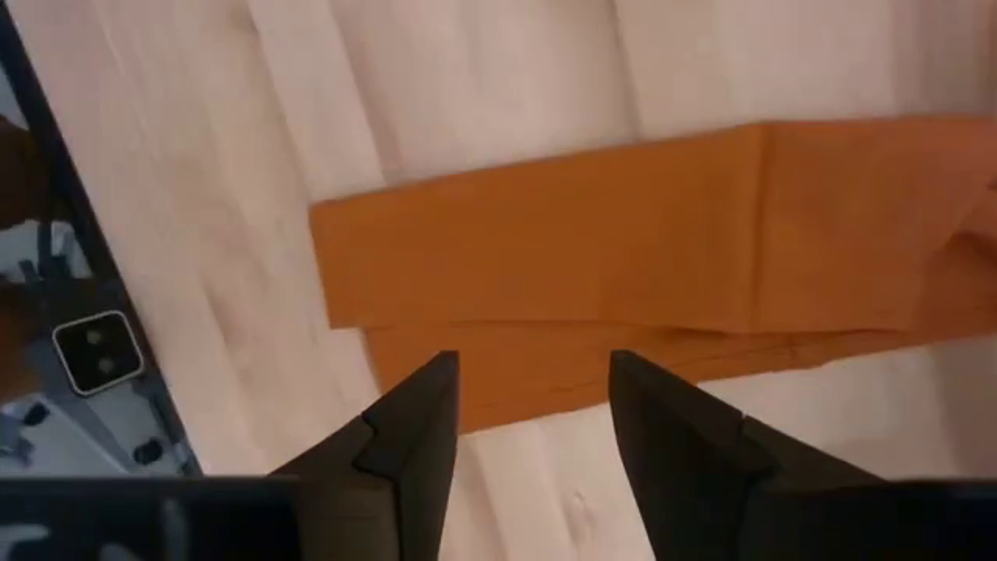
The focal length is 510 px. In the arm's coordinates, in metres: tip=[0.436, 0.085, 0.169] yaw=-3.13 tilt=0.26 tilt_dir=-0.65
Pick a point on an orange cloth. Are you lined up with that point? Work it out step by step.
Orange cloth: at (770, 246)
Going straight down, the gripper lands at: (578, 260)
Gap right in the picture ≈ 0.091 m
Gap up in the picture ≈ 0.010 m
Picture right, in the arm's axes = (cos(yaw), sin(yaw)) = (cos(-3.13), sin(-3.13)) = (-1.000, -0.012)
Picture up, in the arm's axes = (-sin(yaw), cos(yaw)) = (0.012, -1.000)
Move = gap right * picture right + gap up * picture up = 0.091 * (-1.000, -0.012) + 0.010 * (0.012, -1.000) = (-0.091, -0.011) m
Target = tip + move = (0.436, 0.085) + (-0.091, -0.011) = (0.345, 0.074) m
Length of the move = sqrt((-0.091)^2 + (-0.011)^2) = 0.092 m
Lined up (within 0.02 m)? 0.092 >= 0.02, so no
